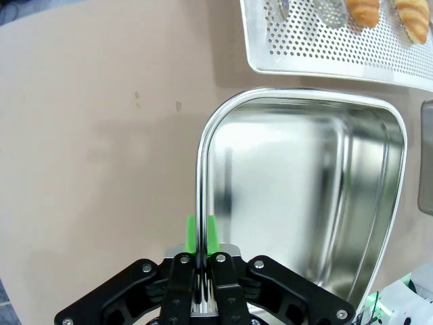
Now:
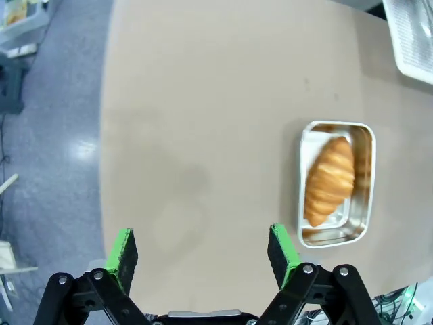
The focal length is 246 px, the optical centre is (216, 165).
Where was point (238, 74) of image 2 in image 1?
[62, 107]
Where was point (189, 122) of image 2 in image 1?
[28, 166]
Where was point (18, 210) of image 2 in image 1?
out of view
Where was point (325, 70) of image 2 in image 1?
[159, 76]
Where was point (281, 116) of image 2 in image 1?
[109, 143]
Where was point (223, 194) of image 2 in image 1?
[69, 234]
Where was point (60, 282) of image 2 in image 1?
on the gripper
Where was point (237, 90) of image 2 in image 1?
[63, 124]
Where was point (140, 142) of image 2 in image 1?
out of view
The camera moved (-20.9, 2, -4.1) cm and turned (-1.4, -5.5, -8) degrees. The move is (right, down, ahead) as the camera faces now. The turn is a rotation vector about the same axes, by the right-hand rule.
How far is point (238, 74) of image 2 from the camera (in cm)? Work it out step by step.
Match in image 1: (62, 107)
Lens distortion: too large to triangulate
Estimated depth ≈ 35.4 cm
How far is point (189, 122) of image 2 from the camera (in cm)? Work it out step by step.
Match in image 1: (28, 166)
Lens distortion: too large to triangulate
Estimated depth ≈ 35.8 cm
